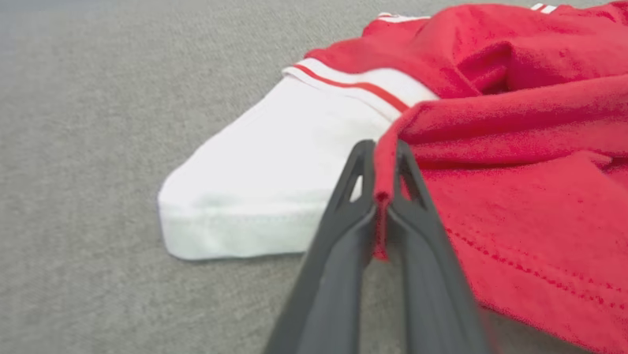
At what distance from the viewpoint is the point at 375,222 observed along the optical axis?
83mm

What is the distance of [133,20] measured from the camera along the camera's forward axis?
253 millimetres

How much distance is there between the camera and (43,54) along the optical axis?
0.745ft

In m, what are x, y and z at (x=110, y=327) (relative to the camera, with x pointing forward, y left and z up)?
(0.131, 0.062, -0.046)

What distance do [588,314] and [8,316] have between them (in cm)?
17.0

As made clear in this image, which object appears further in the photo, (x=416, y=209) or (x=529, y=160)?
(x=529, y=160)

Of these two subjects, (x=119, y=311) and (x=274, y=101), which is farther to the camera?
(x=274, y=101)

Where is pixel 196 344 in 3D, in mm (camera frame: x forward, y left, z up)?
(128, 35, -50)

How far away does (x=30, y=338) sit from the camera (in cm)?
13.0

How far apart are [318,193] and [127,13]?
21.2cm

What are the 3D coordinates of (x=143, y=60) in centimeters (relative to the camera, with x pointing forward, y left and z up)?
(22.0, 9.3, 6.5)

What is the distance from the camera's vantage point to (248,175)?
13.7cm

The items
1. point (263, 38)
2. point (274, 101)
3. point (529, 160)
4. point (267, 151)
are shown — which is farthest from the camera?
point (263, 38)

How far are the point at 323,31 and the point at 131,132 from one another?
0.13 meters

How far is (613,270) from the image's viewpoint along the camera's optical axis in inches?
3.76

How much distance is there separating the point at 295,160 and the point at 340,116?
0.083 feet

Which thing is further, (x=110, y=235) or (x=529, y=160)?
(x=110, y=235)

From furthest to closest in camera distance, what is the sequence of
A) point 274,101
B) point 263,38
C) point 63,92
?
point 263,38
point 63,92
point 274,101

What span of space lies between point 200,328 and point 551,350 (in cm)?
11.3

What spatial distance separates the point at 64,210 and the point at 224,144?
0.211ft

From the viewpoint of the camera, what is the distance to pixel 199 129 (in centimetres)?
18.3

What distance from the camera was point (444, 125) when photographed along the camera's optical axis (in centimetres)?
11.7

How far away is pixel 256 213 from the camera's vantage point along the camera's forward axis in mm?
133
